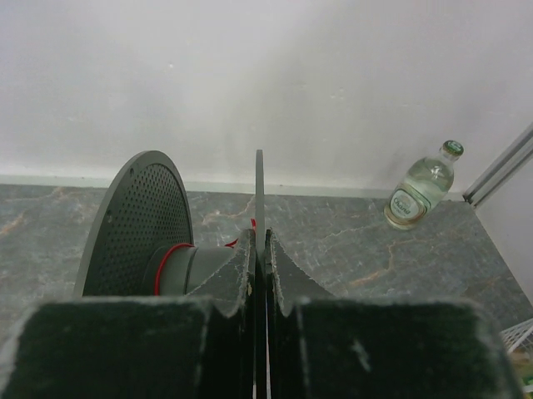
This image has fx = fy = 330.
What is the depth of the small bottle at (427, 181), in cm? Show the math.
Physical size ≈ 16.9 cm
Edge pixels: (389, 223), (461, 144)
Apparent size = √((461 - 389)² + (223 - 144)²) = 107 px
Distance = focal length × physical size / apparent size = 330 × 16.9 / 107 = 52.1 cm
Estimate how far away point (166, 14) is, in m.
0.36
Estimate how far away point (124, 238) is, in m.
0.15
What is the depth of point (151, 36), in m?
0.38
